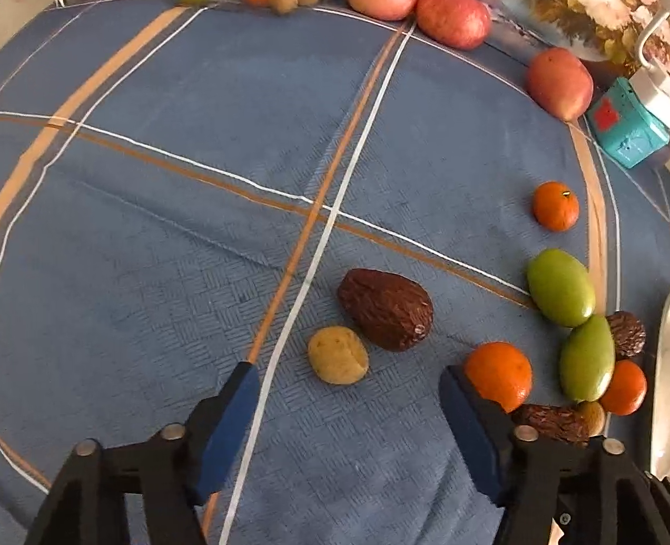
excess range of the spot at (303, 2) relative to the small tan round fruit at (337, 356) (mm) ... 110
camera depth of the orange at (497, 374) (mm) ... 131
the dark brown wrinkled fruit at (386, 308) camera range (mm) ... 135
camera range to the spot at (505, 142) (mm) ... 217
